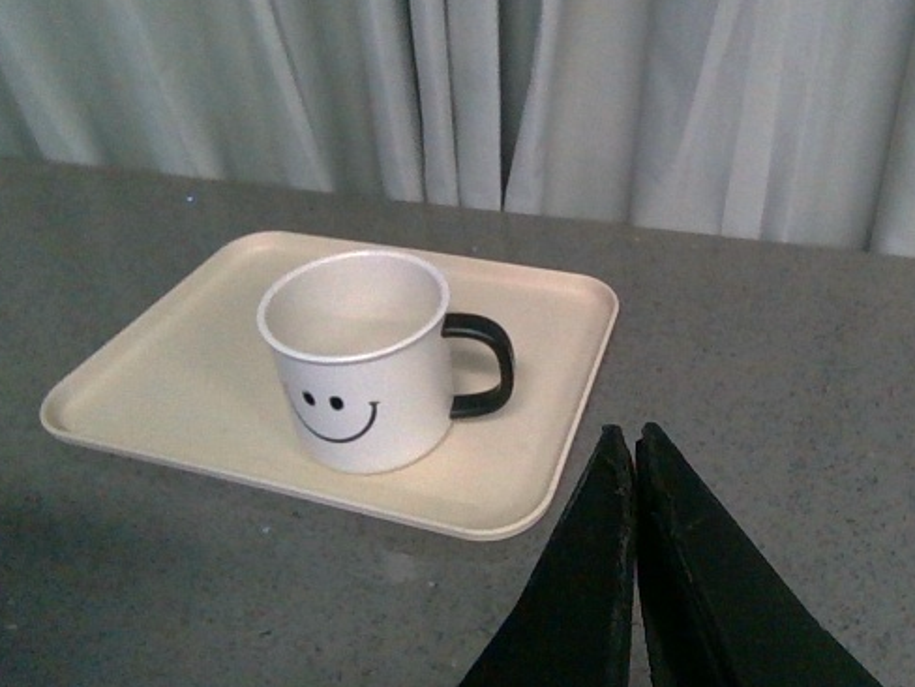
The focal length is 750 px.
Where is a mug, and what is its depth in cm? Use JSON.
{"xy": [357, 325], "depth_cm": 43.5}
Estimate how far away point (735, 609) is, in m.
0.066
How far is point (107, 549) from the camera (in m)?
0.359
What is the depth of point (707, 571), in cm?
7.1
